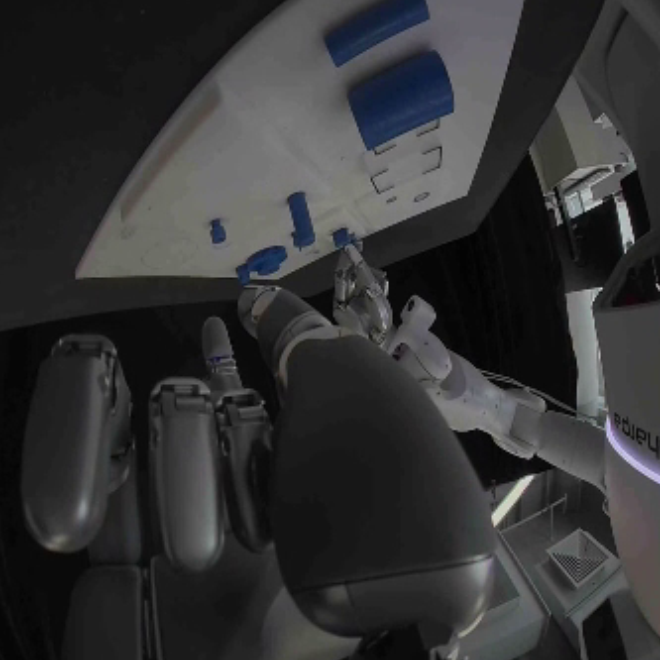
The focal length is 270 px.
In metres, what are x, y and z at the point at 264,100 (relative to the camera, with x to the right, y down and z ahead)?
(-0.034, -0.109, 0.133)

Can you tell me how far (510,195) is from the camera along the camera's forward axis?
1.299m

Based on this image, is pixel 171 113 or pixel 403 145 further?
pixel 403 145

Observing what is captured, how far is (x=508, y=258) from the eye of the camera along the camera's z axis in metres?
1.316

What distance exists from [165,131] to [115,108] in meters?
0.032

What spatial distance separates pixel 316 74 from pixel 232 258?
0.250 metres

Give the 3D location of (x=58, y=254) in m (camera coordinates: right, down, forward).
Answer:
(-0.231, -0.062, 0.151)

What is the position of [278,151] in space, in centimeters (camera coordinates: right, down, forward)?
(-3.1, -9.6, 16.3)

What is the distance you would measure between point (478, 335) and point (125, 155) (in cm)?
157.1

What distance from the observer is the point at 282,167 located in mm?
181

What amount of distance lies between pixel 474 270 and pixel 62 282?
1.600 m

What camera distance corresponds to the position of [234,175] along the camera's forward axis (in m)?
0.166

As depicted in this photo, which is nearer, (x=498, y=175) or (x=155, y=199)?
(x=155, y=199)

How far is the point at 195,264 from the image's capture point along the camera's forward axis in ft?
1.009

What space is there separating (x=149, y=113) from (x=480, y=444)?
1603 mm

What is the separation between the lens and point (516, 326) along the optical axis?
1333 millimetres

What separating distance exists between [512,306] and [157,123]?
164.8cm

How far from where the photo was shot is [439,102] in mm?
135

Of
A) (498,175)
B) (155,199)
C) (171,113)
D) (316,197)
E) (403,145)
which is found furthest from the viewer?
(498,175)

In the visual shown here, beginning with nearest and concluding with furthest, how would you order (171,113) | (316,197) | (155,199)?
(171,113)
(155,199)
(316,197)

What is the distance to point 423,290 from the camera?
1.318m

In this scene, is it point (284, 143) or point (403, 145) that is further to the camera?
point (403, 145)

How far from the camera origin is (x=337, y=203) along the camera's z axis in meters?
0.302
